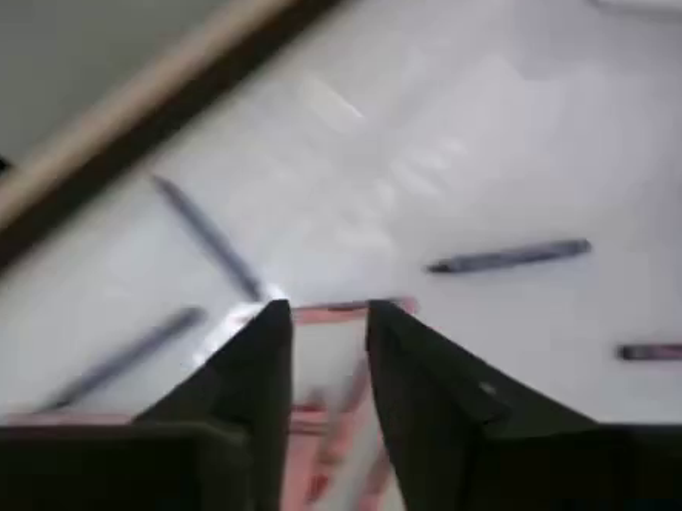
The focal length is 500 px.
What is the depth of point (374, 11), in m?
0.32
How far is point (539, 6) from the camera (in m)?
0.33
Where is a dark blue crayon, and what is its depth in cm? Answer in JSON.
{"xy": [567, 248], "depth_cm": 28.2}
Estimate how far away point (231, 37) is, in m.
0.31
